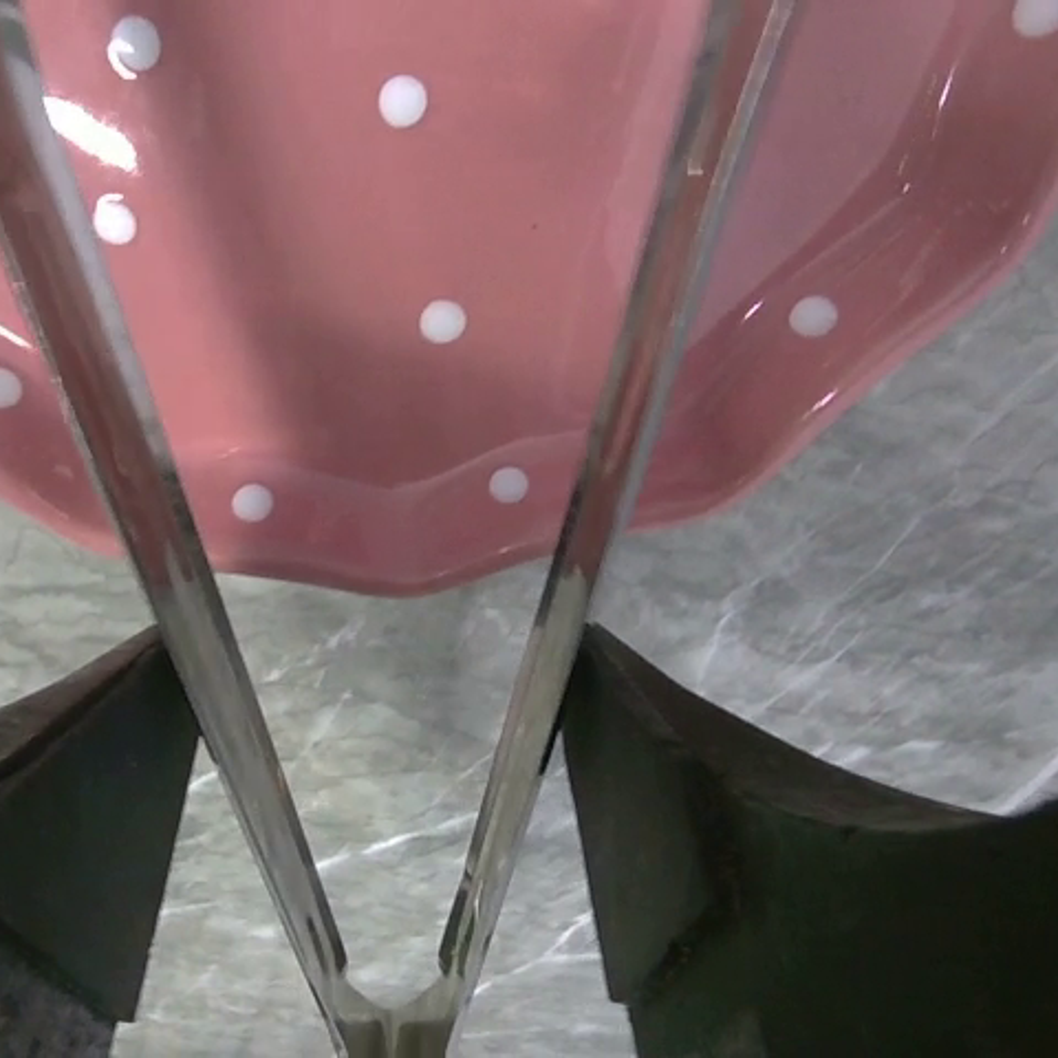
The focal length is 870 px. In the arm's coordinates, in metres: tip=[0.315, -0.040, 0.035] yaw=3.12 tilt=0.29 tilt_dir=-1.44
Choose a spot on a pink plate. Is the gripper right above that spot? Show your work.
Pink plate: pixel (371, 210)
Where the gripper would land: (388, 546)
Error right in the picture: about 0.000 m
Error up in the picture: about 0.067 m
Picture right, in the arm's axes = (cos(yaw), sin(yaw)) = (cos(3.12), sin(3.12)) = (-1.000, 0.022)
Picture up, in the arm's axes = (-sin(yaw), cos(yaw)) = (-0.022, -1.000)
Move = error right * picture right + error up * picture up = 0.000 * (-1.000, 0.022) + 0.067 * (-0.022, -1.000) = (-0.001, -0.067) m
Goal = tip + move = (0.315, -0.040) + (-0.001, -0.067) = (0.314, -0.107) m
Length of the move = sqrt((-0.001)^2 + (-0.067)^2) = 0.067 m
Lined up (within 0.02 m)? 0.067 >= 0.02, so no
